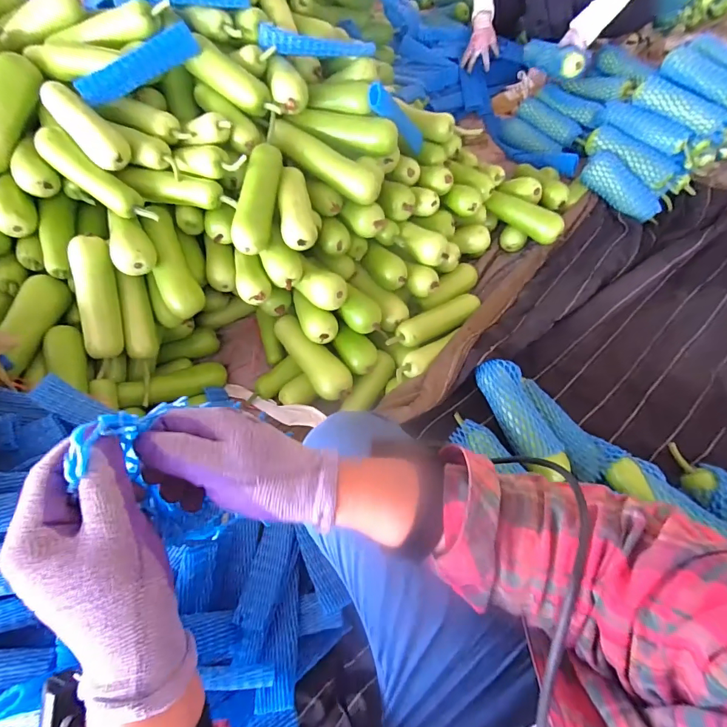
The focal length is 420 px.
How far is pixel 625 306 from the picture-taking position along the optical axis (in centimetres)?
93.4

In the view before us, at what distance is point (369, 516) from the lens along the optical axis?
0.27m

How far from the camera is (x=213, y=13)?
33.96 inches

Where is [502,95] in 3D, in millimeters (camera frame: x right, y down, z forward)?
(463, -891, 1386)

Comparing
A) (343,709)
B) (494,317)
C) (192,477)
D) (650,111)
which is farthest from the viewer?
(650,111)

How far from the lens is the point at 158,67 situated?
79.2 cm

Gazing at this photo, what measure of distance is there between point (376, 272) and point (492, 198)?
0.39 metres

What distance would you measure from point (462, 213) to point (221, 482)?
904mm

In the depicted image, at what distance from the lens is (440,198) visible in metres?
0.98

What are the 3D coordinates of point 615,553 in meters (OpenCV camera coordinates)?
(0.149, 0.113, 0.247)

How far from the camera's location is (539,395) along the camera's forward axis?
0.84 m

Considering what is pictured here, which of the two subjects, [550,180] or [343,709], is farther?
[550,180]

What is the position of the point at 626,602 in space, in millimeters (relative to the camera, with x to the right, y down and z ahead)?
(142, 129, 225)

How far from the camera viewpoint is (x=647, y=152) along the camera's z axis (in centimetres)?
105.2

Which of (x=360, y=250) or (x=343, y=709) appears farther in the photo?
(x=360, y=250)

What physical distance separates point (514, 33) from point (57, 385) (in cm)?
167.3

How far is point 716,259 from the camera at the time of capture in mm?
996

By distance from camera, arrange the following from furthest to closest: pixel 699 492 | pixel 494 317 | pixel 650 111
1. pixel 650 111
2. pixel 494 317
3. pixel 699 492

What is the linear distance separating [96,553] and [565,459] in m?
0.72

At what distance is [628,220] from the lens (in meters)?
1.08

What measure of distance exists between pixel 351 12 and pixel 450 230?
765 millimetres

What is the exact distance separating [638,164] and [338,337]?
891mm

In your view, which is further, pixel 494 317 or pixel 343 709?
pixel 494 317
